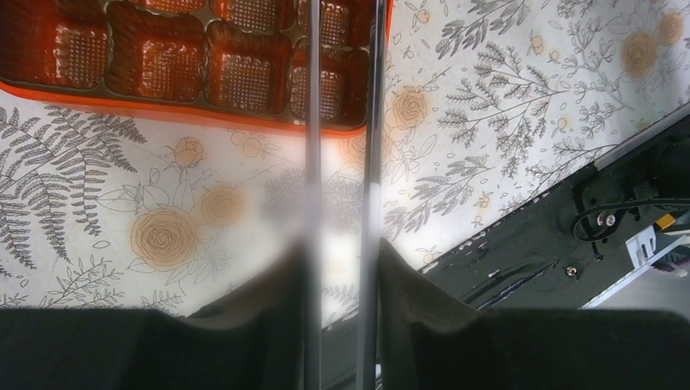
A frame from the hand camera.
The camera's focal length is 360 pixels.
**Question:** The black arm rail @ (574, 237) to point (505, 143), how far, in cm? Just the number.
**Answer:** 11.1

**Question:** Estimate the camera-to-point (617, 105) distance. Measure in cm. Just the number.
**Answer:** 30.8

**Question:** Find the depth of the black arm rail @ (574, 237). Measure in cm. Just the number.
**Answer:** 30.9

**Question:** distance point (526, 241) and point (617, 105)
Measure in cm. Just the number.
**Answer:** 14.7

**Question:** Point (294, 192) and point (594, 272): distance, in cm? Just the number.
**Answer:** 28.5

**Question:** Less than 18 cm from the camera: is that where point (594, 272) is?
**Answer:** no

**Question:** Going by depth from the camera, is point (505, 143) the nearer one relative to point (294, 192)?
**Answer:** no

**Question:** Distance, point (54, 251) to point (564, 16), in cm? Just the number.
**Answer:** 40.0

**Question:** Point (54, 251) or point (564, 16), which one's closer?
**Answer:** point (54, 251)

